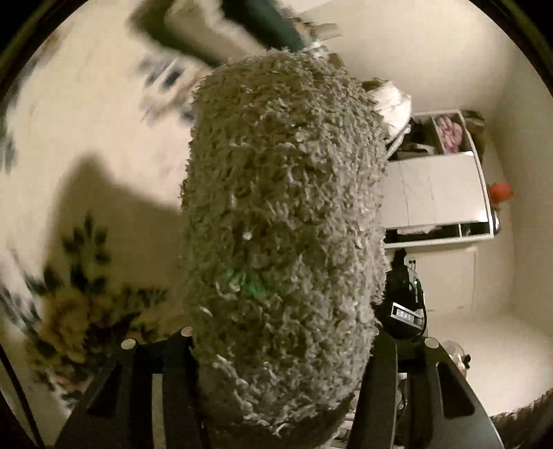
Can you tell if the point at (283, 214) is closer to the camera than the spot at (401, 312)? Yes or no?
yes
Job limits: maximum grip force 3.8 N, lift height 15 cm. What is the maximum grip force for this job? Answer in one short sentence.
The maximum grip force is 3.8 N.
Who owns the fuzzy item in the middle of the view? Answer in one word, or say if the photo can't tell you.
The photo can't tell me that.
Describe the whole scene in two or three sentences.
A fuzzy grey item fills the middle of the view, with black gripper parts on either side of it near the bottom. On the left is a pale cloth with a dark floral pattern. Behind, on the right, there is a white piece of furniture with assorted items on it against a light wall.
